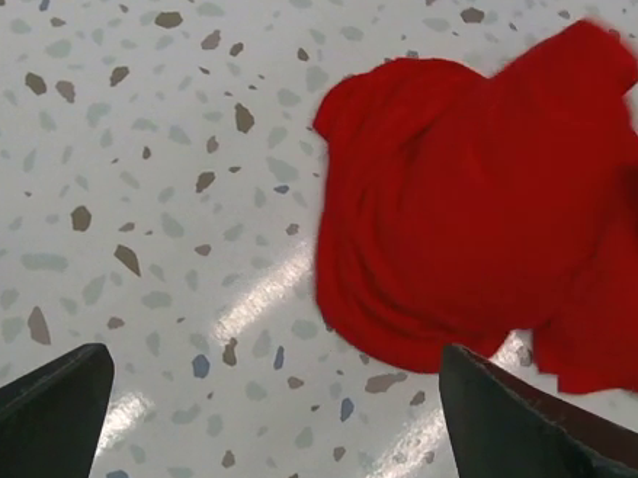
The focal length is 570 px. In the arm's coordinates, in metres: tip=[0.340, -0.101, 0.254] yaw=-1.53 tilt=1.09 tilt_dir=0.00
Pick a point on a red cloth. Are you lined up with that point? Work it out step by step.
Red cloth: at (500, 204)
Spot straight below the gripper: (258, 388)
Error right in the image ≈ 0.148 m
Error up in the image ≈ 0.111 m
Image right, in the arm's axes = (cos(yaw), sin(yaw)) = (cos(-1.53), sin(-1.53)) = (0.041, -0.999)
Image up, in the arm's axes = (-sin(yaw), cos(yaw)) = (0.999, 0.041)
Move = error right * image right + error up * image up = 0.148 * (0.041, -0.999) + 0.111 * (0.999, 0.041) = (0.117, -0.143) m
Goal = tip + move = (0.340, -0.101) + (0.117, -0.143) = (0.457, -0.244) m
Length of the move = sqrt(0.117^2 + (-0.143)^2) = 0.185 m
Lined up (within 0.02 m)? 0.185 >= 0.02, so no
